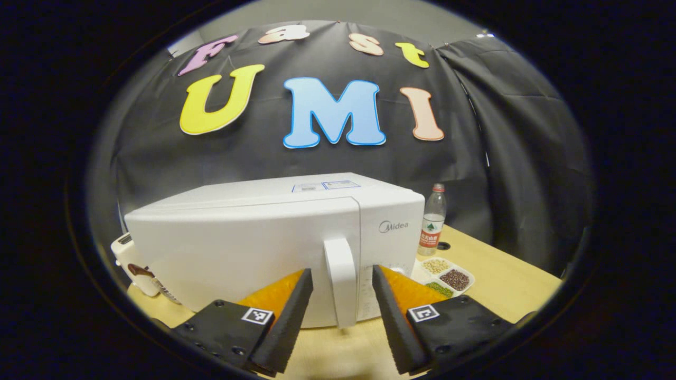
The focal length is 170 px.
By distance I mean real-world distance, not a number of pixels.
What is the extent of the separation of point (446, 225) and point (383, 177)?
35.8cm

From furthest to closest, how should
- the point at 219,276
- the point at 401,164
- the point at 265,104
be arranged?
the point at 401,164, the point at 265,104, the point at 219,276

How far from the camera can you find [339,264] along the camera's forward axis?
4.87 inches

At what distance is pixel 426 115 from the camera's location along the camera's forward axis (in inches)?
23.48

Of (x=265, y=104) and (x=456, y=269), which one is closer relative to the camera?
(x=456, y=269)

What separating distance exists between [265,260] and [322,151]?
0.44m

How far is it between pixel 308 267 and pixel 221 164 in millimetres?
481

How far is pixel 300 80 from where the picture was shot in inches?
17.95

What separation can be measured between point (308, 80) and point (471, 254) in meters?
0.84

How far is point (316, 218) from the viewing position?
0.14 m

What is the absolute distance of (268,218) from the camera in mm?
126

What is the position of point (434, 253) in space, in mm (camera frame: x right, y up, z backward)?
(276, -197, -402)

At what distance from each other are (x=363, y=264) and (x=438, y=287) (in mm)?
264

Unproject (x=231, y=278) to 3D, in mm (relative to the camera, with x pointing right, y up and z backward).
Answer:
(-115, -104, -130)

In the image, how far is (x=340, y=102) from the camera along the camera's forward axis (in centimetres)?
50.5

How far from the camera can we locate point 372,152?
1.817 feet

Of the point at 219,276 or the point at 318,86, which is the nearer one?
the point at 219,276

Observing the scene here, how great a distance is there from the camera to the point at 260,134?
1.494 ft

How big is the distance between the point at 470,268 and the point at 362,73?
32.80 inches

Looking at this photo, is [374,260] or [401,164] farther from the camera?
[401,164]

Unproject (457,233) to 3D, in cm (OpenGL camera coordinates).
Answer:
(44.4, -17.4, -50.6)

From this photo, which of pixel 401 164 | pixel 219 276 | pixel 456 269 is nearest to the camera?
pixel 219 276

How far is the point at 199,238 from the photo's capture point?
114 millimetres
